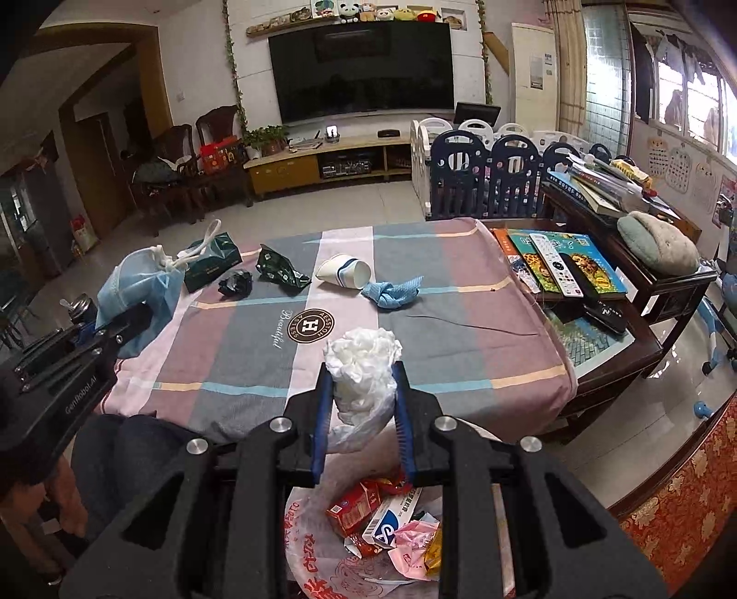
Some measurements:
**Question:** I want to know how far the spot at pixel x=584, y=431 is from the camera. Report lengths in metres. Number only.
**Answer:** 0.63

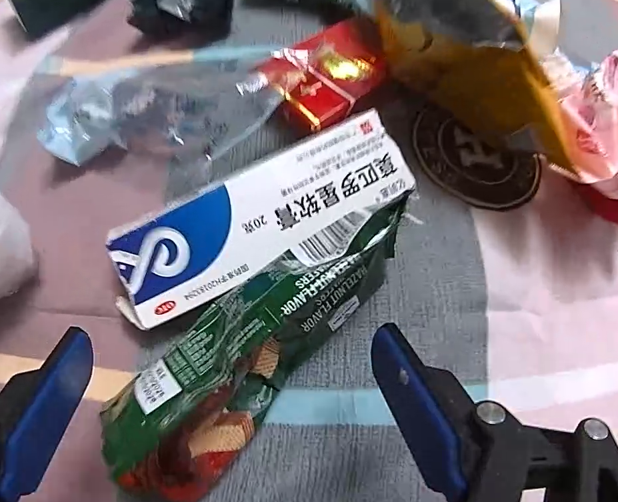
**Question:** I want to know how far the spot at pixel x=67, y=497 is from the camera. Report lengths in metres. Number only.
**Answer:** 0.13

